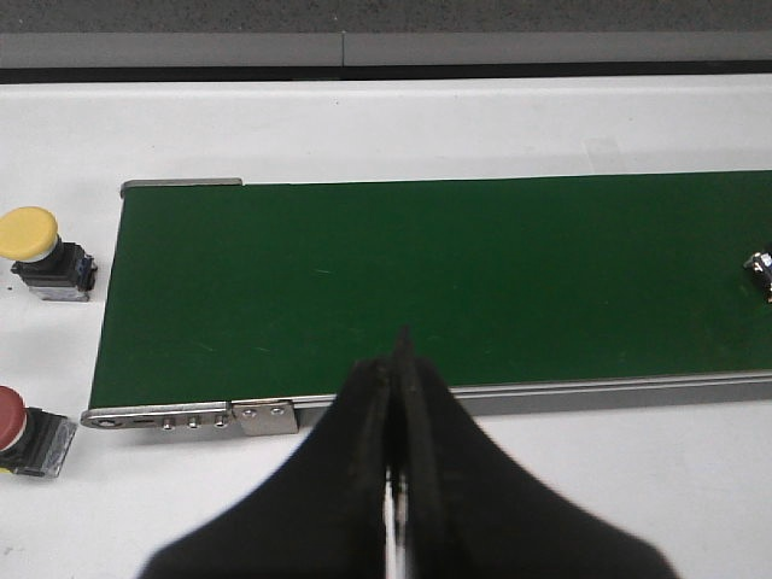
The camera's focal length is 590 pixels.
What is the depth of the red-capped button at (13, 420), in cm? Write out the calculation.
Real span ≈ 2.8 cm
Opposite edges: (13, 391), (13, 444)
Span in the image = 444 - 391 = 53 px
Distance from the camera = focal length × real span / span in the image = 590 × 2.8 / 53 = 31.2 cm
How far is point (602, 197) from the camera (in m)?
0.416
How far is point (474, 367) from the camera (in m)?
0.350
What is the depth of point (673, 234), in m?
0.405
